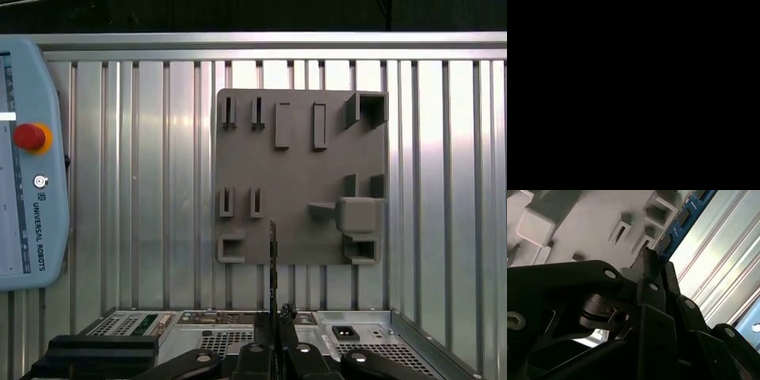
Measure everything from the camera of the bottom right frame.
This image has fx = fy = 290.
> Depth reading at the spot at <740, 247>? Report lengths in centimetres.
40
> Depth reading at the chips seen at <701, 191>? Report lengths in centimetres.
15
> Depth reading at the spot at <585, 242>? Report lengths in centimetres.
39
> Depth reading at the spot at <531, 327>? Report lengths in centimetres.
7
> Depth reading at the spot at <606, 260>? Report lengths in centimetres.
41
